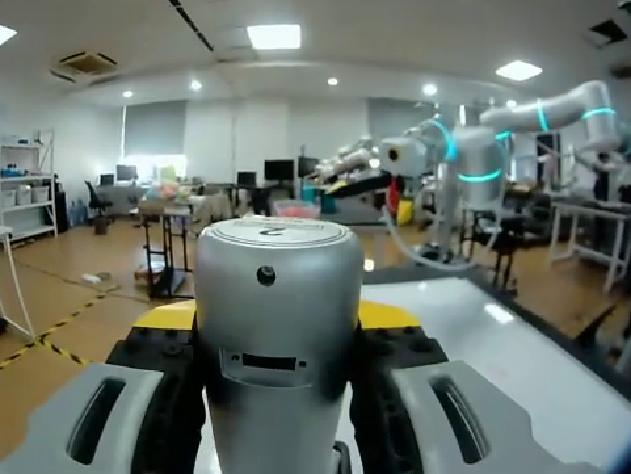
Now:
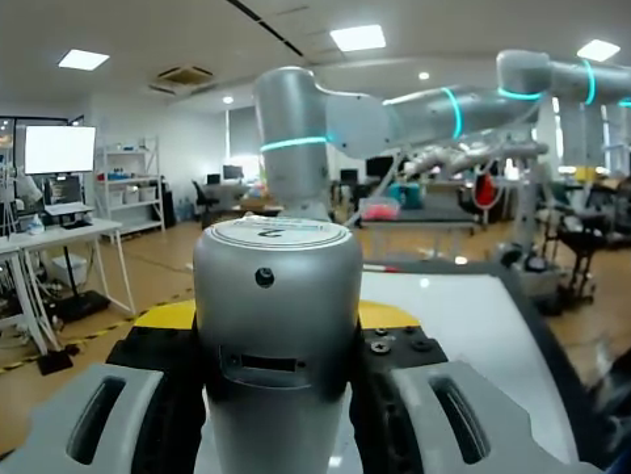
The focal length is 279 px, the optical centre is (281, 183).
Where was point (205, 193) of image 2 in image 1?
[98, 195]
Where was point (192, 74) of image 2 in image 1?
[95, 61]
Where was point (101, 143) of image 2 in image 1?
out of view
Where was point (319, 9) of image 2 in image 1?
[242, 1]
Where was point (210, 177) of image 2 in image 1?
[103, 178]
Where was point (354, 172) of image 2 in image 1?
[253, 175]
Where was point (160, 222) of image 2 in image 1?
[53, 227]
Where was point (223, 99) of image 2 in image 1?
[123, 92]
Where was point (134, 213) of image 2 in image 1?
[27, 216]
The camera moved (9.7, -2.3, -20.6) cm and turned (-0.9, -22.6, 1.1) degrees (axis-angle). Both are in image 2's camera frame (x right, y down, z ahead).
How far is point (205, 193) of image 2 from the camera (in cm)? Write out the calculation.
Same point in image 1: (98, 195)
Lens distortion: too large to triangulate
Depth ≈ 560.6 cm
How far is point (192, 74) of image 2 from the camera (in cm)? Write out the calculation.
Same point in image 1: (95, 61)
Lens distortion: too large to triangulate
Depth ≈ 395.7 cm
